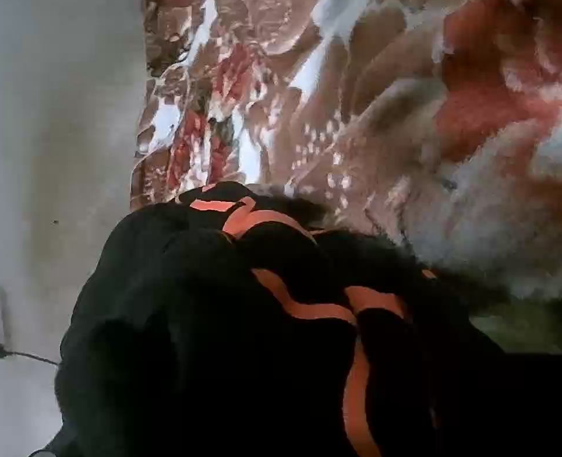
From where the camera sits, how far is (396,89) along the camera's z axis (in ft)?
0.401

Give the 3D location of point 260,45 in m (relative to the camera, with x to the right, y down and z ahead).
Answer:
(-0.015, -0.175, 0.310)

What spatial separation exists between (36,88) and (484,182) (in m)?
0.865

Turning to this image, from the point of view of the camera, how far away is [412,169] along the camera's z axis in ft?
0.362

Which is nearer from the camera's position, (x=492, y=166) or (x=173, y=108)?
(x=492, y=166)

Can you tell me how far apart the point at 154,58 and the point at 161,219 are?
674mm

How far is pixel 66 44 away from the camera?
0.635 m

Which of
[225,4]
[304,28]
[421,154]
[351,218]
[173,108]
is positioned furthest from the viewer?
[173,108]

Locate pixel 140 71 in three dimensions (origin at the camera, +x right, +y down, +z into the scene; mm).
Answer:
(-304, -364, 711)

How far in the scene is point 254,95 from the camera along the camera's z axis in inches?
12.40

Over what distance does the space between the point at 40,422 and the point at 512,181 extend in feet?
3.636

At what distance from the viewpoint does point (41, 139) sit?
652 millimetres

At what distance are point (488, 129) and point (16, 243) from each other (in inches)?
34.64

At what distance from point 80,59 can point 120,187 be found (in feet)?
1.072

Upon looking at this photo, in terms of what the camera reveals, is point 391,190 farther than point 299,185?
No

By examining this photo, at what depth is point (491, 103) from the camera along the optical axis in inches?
3.16

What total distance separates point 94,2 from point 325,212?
2.776 feet

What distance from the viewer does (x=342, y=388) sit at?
0.063 m

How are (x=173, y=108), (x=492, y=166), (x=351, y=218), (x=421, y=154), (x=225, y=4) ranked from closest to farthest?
1. (x=492, y=166)
2. (x=421, y=154)
3. (x=351, y=218)
4. (x=225, y=4)
5. (x=173, y=108)

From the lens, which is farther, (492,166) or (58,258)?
(58,258)

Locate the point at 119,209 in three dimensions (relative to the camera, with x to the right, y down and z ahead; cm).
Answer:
(-35.9, -5.0, 74.3)

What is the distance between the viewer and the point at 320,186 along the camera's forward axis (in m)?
0.170

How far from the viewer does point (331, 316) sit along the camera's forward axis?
0.074 metres
